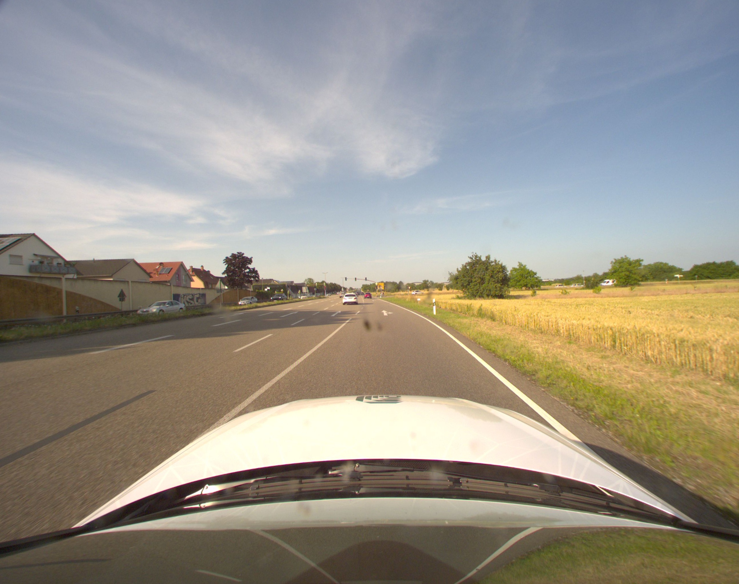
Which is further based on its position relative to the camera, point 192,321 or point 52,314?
point 52,314

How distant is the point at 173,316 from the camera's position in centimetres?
1650

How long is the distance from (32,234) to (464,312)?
5635 centimetres

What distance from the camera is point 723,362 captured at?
4950 millimetres

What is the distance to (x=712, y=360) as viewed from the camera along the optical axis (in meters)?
5.07

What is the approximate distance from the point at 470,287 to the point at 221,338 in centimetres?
2803

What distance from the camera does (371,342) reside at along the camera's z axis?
8.46 m

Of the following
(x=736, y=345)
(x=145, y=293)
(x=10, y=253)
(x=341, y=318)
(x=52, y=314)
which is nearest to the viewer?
(x=736, y=345)

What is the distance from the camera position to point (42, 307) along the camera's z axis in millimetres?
19808

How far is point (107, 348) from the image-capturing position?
26.0 ft

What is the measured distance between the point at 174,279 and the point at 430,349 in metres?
76.4

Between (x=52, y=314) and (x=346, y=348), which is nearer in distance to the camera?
(x=346, y=348)

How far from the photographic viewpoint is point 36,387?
4612 millimetres

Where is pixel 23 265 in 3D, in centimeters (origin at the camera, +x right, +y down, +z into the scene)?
(-4610, -317, 3634)

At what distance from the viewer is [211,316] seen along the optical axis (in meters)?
19.0

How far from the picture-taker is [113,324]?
12501 millimetres

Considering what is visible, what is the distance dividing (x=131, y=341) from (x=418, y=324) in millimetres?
10679

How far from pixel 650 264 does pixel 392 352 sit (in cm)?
9692

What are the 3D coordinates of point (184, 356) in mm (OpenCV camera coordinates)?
(-4639, 1606, 6759)

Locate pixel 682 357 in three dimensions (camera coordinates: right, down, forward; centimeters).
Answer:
(616, 132, 552)

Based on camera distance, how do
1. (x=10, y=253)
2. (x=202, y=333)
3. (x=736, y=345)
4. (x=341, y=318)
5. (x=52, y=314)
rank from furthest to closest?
(x=10, y=253) → (x=52, y=314) → (x=341, y=318) → (x=202, y=333) → (x=736, y=345)

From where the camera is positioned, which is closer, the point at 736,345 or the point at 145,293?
the point at 736,345

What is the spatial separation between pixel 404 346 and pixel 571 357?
3.87 meters
